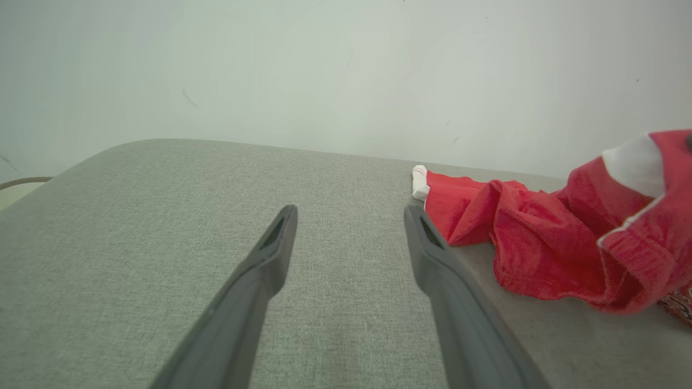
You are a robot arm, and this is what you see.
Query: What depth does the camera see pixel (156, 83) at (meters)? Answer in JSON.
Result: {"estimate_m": 0.497}
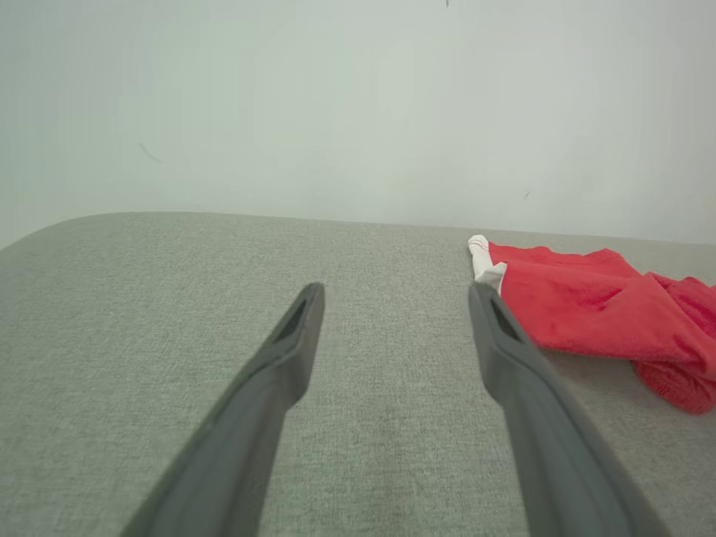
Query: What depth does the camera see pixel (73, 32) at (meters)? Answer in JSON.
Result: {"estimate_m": 0.445}
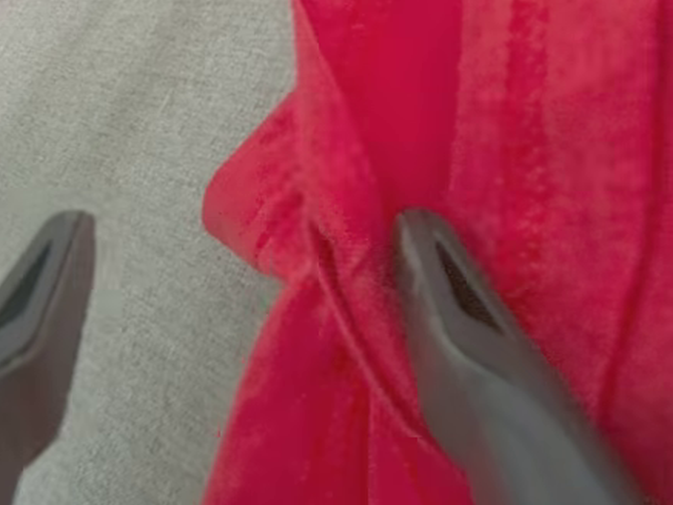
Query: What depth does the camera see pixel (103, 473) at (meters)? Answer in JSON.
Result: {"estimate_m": 0.166}
